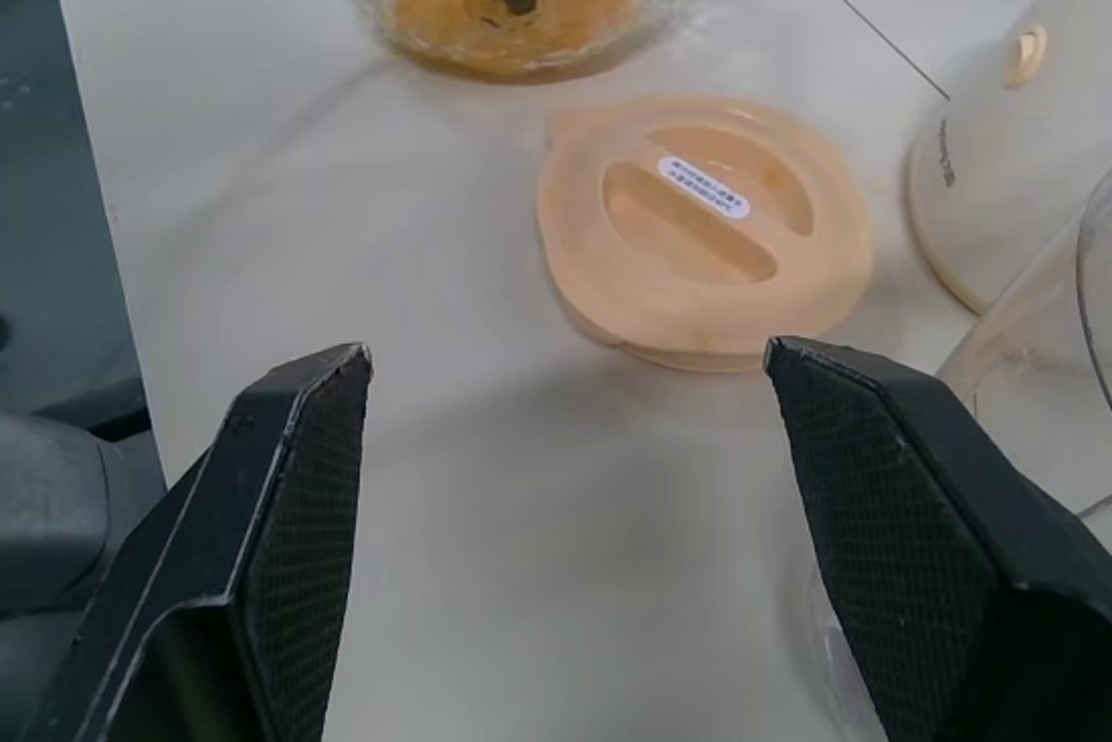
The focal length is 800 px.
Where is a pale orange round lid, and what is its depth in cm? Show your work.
Position in the image: (704, 221)
Opposite edges: (540, 234), (868, 234)
Apparent size = 868 − 540 = 328 px
Actual size ≈ 12.2 cm
Depth = focal length × actual size ÷ apparent size = 800 × 12.2 ÷ 328 = 29.8 cm
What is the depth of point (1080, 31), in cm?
24.8
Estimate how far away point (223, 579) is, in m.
0.06
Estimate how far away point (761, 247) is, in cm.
28.2
